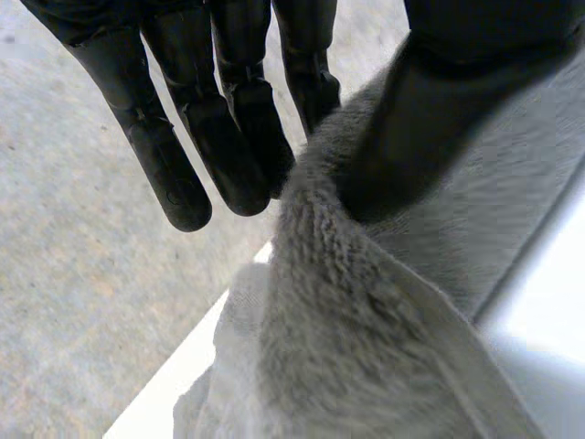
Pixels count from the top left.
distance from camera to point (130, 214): 56 centimeters
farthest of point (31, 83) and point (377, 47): Point (377, 47)
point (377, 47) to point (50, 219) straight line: 70 centimeters
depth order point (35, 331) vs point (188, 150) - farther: Point (188, 150)
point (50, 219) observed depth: 52 centimeters
